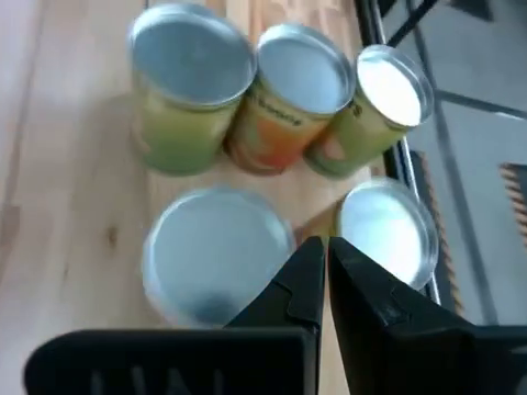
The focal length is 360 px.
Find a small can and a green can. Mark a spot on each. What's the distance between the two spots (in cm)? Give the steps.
Small can: pixel (194, 60), depth: about 19.3 cm
Green can: pixel (390, 108), depth: about 24.3 cm
Difference in the image plane: about 12.0 cm
Depth difference = 24.3 - 19.3 = 5.0 cm
Total distance = sqrt(difference in the image plane^2 + depth difference^2) = sqrt(12.0^2 + 5.0^2) = 13.0 cm
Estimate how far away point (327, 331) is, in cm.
27.1
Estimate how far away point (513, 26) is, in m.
2.525
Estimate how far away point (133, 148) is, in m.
0.304
